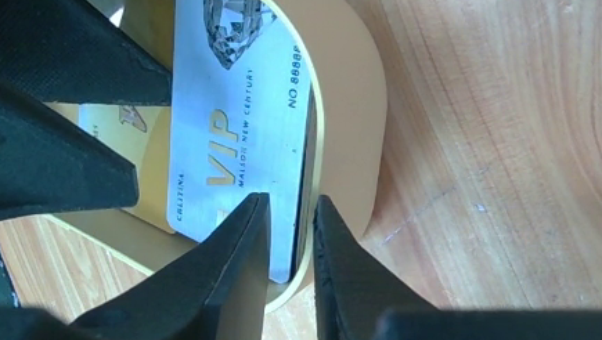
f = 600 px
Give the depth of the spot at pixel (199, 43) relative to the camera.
0.182 m.
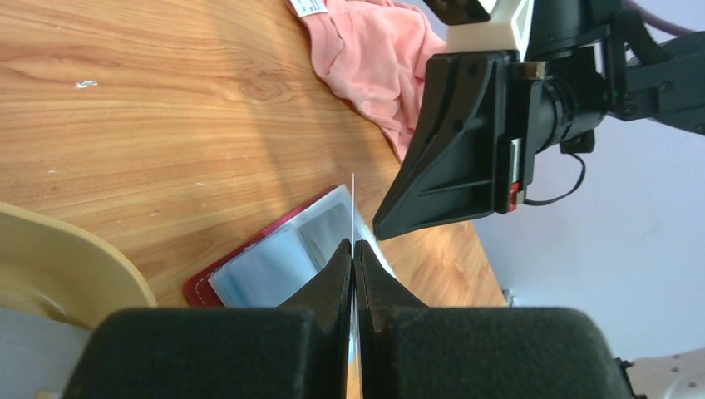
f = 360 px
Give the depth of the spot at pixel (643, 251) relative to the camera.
0.559 m.
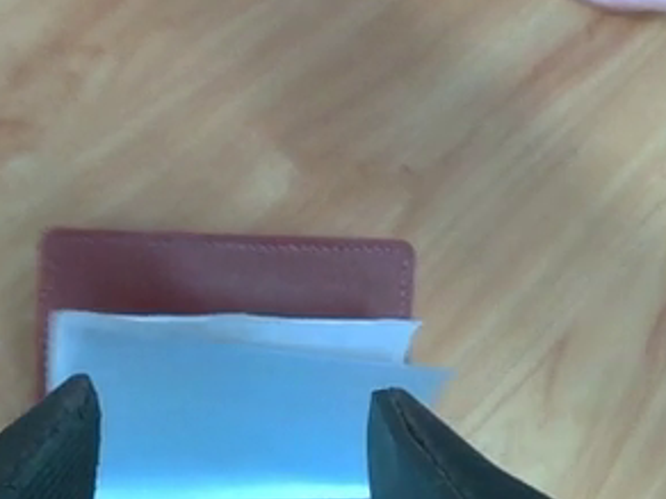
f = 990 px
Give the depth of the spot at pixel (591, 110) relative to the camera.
0.386 m.
